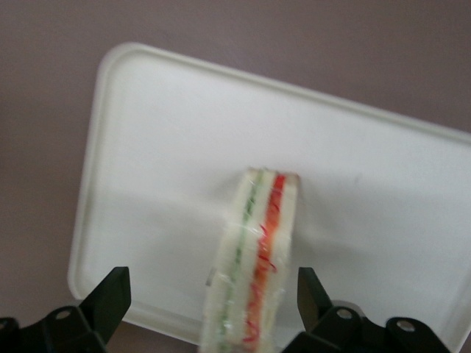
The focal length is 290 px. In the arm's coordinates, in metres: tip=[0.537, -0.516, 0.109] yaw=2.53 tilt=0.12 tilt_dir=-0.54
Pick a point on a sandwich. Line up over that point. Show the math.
Sandwich: at (257, 250)
Going straight down, the gripper lands at: (228, 240)
Error right in the image ≈ 0.022 m
Error up in the image ≈ -0.005 m
Image right, in the arm's axes = (cos(yaw), sin(yaw)) = (cos(2.53), sin(2.53)) = (-0.819, 0.574)
Image up, in the arm's axes = (-sin(yaw), cos(yaw)) = (-0.574, -0.819)
Move = error right × image right + error up × image up = 0.022 × (-0.819, 0.574) + (-0.005) × (-0.574, -0.819) = (-0.015, 0.017) m
Target = tip + move = (0.537, -0.516) + (-0.015, 0.017) = (0.522, -0.499) m
Distance to move = √((-0.015)² + 0.017²) = 0.023 m
Lined up already (within 0.02 m)? 0.023 ≥ 0.02, so no
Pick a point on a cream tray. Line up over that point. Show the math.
Cream tray: at (168, 146)
Going straight down, the gripper lands at: (228, 240)
Error right in the image ≈ -0.061 m
Error up in the image ≈ 0.066 m
Image right, in the arm's axes = (cos(yaw), sin(yaw)) = (cos(2.53), sin(2.53)) = (-0.819, 0.574)
Image up, in the arm's axes = (-sin(yaw), cos(yaw)) = (-0.574, -0.819)
Move = error right × image right + error up × image up = -0.061 × (-0.819, 0.574) + 0.066 × (-0.574, -0.819) = (0.012, -0.089) m
Target = tip + move = (0.537, -0.516) + (0.012, -0.089) = (0.549, -0.605) m
Distance to move = √(0.012² + (-0.089)²) = 0.090 m
Lined up already (within 0.02 m)? 0.090 ≥ 0.02, so no
